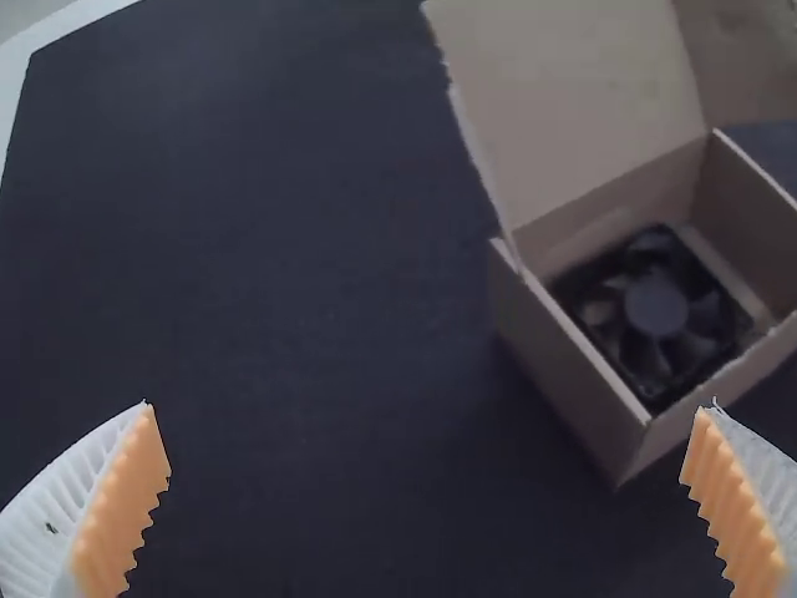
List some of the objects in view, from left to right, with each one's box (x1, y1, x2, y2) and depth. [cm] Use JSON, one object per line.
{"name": "open cardboard box", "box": [425, 0, 797, 485], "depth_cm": 36.1}
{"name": "black cooling fan", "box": [553, 225, 752, 412], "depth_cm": 38.0}

